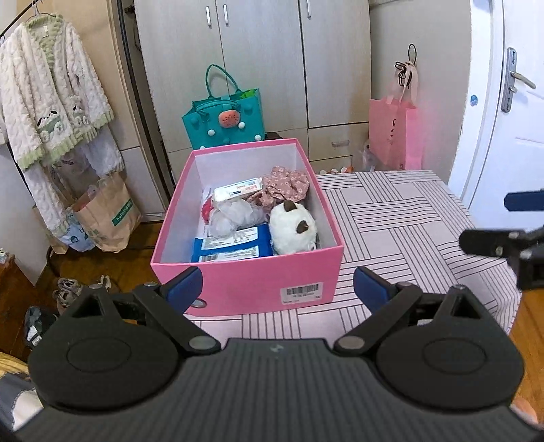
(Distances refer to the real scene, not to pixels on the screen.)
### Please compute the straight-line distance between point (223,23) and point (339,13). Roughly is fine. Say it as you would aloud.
fifty-two centimetres

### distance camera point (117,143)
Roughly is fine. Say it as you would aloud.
one hundred sixteen centimetres

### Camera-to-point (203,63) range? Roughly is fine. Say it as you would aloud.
ninety-three centimetres

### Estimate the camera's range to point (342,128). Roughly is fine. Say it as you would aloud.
one hundred twenty-three centimetres

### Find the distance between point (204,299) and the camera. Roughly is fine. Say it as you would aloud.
twenty-eight centimetres

